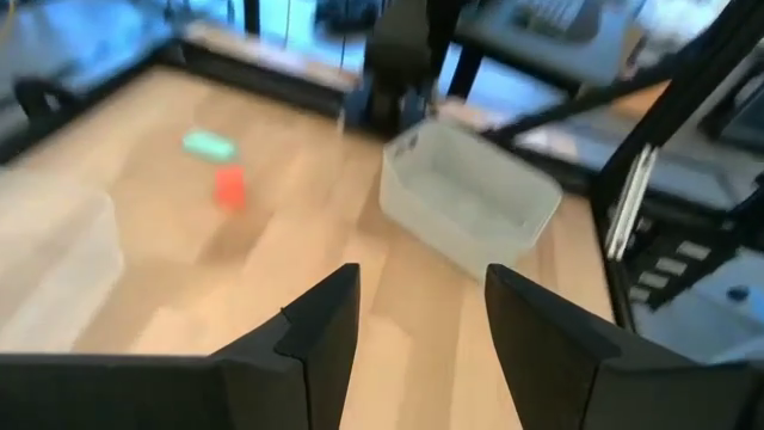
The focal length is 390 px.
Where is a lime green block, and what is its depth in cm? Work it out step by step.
Pixel: (205, 143)
Edges: (185, 136), (234, 155)
Apparent span = sqrt((234 - 185)**2 + (155 - 136)**2) = 53 px
Real span ~ 6.9 cm
Distance = focal length * real span / apparent span = 390 * 6.9 / 53 = 50.8 cm
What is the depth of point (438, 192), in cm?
54.0
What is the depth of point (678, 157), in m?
2.495
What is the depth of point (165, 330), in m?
0.347
